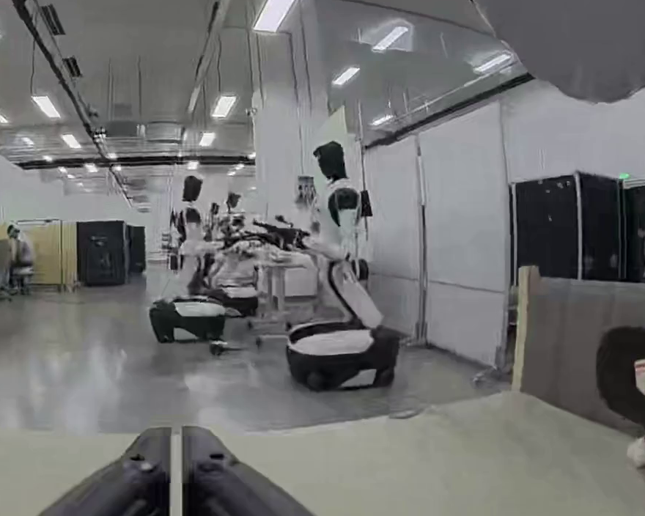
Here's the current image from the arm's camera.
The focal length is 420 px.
Distance of the surface at (x=135, y=376) from the lens? Round it. Spell it out. two hundred sixty-two centimetres
Between the surface at (x=414, y=92) and the surface at (x=116, y=55), how far is it? Round it. Spell it out. six hundred sixty-one centimetres
Would the surface at (x=399, y=317) be more than 800 centimetres from the camera in this shot? True or false? false
